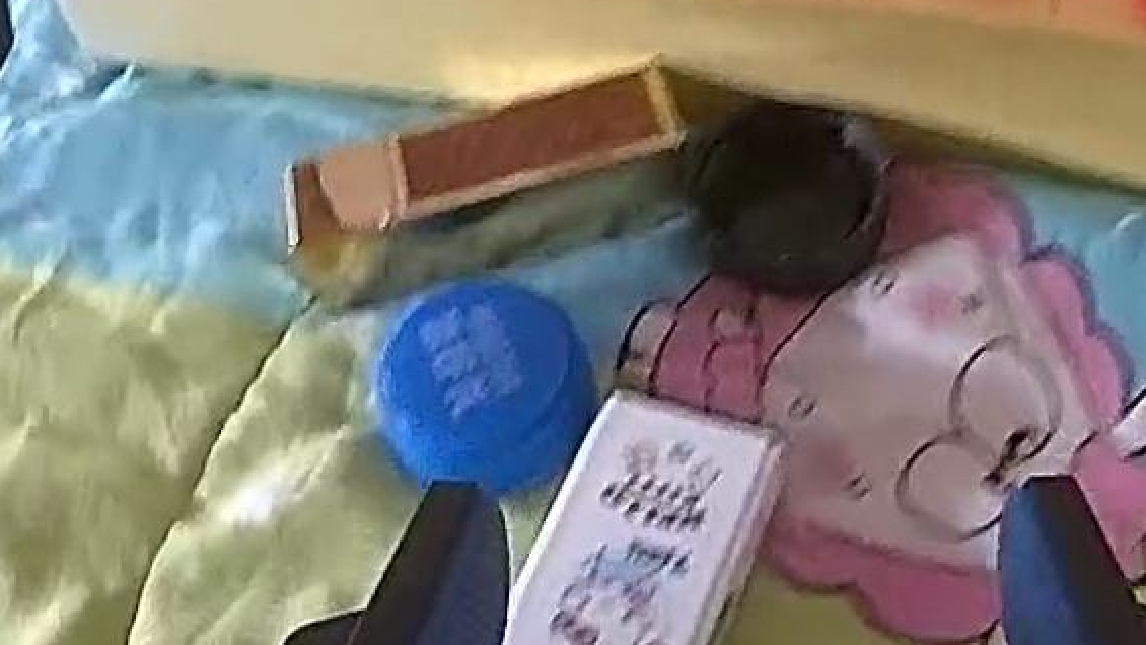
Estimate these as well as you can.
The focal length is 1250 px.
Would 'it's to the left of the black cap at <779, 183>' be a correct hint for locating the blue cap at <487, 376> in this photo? yes
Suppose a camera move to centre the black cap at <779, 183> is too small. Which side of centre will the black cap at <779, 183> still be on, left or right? right
